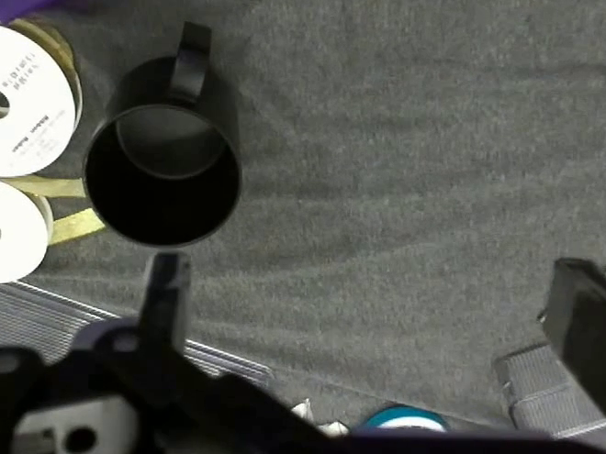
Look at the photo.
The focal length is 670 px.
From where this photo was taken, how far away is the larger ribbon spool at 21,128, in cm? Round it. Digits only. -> 41
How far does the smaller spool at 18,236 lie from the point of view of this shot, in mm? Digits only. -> 452
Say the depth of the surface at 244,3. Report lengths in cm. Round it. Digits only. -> 40
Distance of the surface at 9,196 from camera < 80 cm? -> yes
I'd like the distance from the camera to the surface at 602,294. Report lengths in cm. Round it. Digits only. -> 15
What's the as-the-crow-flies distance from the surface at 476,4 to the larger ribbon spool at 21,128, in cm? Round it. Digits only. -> 29
